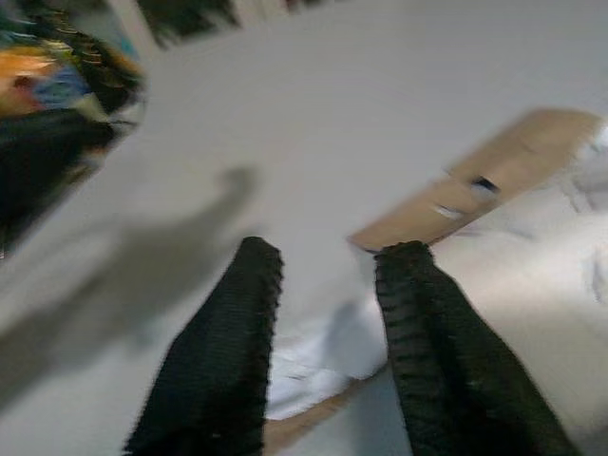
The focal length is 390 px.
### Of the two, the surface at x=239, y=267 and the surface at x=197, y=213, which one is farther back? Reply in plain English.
I think the surface at x=197, y=213.

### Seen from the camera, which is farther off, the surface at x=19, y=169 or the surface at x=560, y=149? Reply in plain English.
The surface at x=560, y=149 is the farther one.

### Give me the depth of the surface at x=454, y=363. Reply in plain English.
That's 2.4 inches.

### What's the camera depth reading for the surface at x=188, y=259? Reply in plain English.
Somewhere near 8.8 inches.

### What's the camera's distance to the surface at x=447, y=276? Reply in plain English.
It's about 3.2 inches away.

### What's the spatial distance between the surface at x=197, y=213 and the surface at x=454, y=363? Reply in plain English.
About 8.5 inches.

